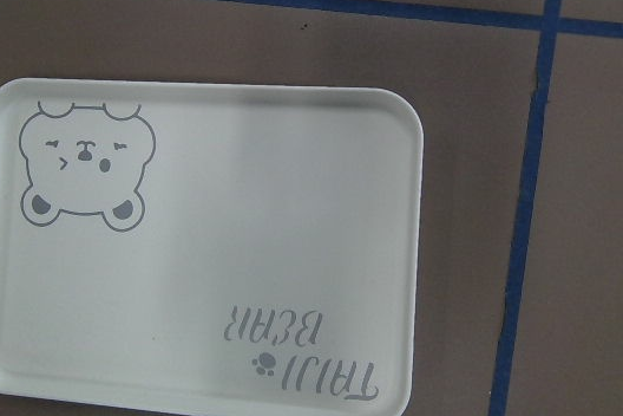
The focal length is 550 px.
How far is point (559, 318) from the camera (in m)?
0.349
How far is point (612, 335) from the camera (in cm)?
34.5
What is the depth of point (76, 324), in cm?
38.7
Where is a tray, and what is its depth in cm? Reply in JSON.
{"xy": [195, 248], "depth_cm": 38.0}
